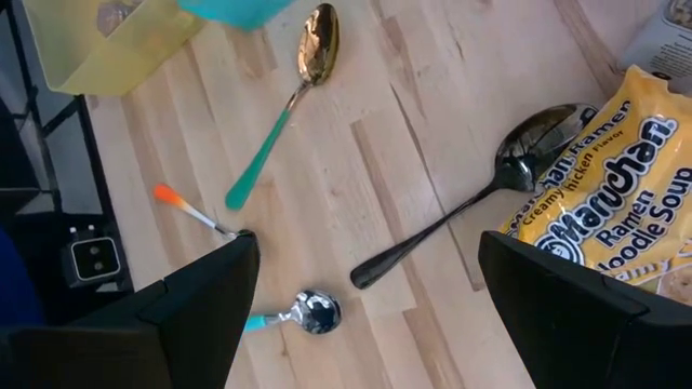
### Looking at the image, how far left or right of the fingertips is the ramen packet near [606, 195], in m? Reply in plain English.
The left-right offset of the ramen packet near [606, 195] with respect to the end effector is 0.123 m right.

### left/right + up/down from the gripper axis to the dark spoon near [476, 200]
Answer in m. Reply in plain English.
The in-plane displacement from the gripper axis to the dark spoon near [476, 200] amounts to 0.084 m right and 0.037 m down.

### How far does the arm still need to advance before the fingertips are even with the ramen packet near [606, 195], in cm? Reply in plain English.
Projected onto the approach axis, the distance from the fingertips to the ramen packet near [606, 195] comes to 7.0 cm.

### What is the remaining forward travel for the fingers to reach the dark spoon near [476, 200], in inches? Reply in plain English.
For the fingertips to be even with the dark spoon near [476, 200], the arm must advance 5.4 in.

